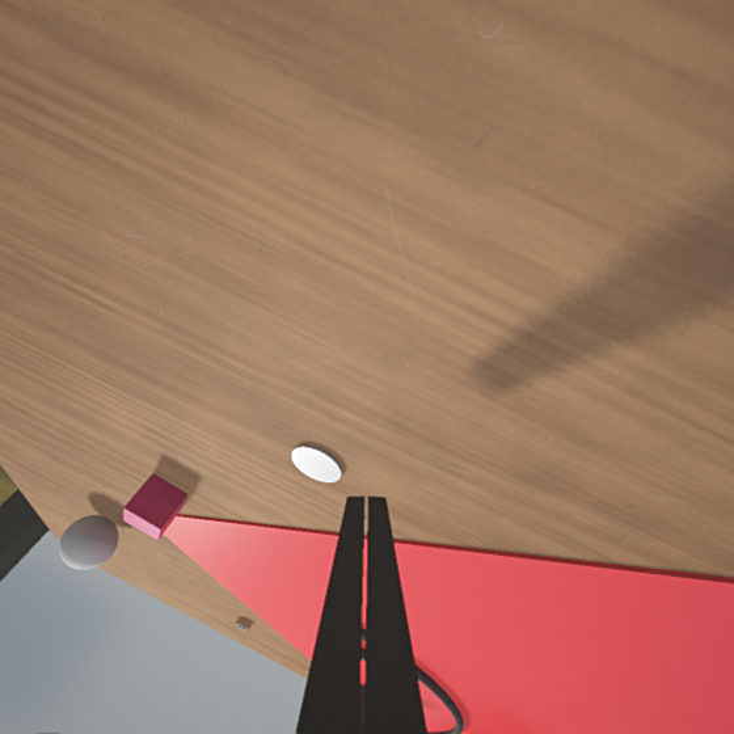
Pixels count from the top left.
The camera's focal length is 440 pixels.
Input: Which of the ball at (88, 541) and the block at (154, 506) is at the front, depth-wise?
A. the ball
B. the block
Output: B. the block
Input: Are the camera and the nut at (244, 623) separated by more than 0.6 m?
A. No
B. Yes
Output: A. No
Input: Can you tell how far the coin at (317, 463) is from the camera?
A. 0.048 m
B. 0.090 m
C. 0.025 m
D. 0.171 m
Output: D. 0.171 m
